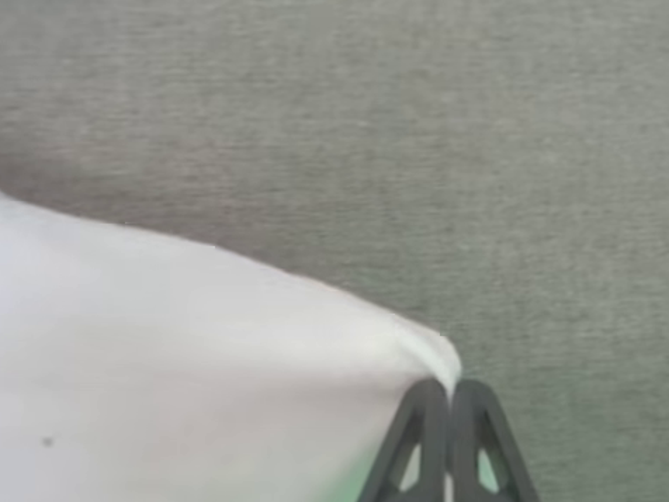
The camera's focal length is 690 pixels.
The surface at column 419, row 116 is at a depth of 188 mm.
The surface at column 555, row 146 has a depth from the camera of 185 mm.
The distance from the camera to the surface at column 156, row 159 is 182 mm.
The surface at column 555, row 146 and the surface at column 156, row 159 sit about 104 mm from each other.
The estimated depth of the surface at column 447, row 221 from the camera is 177 mm.
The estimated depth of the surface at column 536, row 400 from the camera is 162 mm.
